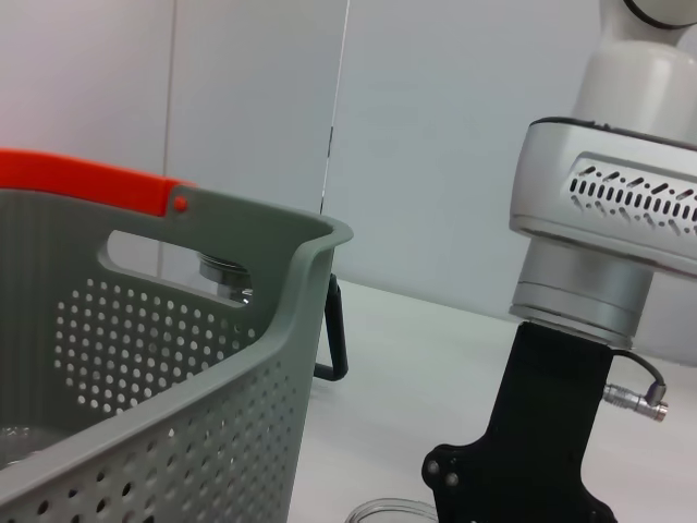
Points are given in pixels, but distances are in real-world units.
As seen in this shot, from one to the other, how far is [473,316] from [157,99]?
0.48m

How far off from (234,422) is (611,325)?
17.4cm

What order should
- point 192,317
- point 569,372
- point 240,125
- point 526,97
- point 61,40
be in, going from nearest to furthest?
point 569,372 < point 192,317 < point 61,40 < point 240,125 < point 526,97

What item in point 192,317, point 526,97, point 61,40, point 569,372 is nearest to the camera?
point 569,372

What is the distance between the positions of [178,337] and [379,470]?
177 mm

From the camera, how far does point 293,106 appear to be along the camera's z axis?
785mm

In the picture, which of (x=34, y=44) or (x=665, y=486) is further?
(x=665, y=486)

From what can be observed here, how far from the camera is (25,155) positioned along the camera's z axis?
414 mm

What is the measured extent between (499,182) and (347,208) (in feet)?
0.69

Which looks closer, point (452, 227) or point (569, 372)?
point (569, 372)

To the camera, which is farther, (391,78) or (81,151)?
(391,78)

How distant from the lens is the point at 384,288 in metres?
0.93

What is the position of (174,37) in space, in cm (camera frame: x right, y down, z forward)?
(-13.8, -18.9, 55.5)

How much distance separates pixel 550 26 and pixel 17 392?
0.68 m

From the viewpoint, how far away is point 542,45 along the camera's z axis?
79.3cm

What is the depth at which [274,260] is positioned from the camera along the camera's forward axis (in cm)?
36.3

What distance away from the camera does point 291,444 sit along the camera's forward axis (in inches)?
12.71

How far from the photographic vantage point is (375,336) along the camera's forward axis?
28.88 inches

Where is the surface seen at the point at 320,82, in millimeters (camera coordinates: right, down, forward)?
(-26, -230, 835)

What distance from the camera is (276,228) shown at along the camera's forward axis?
0.36 metres

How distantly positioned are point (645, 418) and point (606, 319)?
37.1 centimetres

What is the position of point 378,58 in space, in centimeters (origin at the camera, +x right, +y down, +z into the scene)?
(4.9, -27.2, 87.3)

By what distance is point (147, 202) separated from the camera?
40.0cm
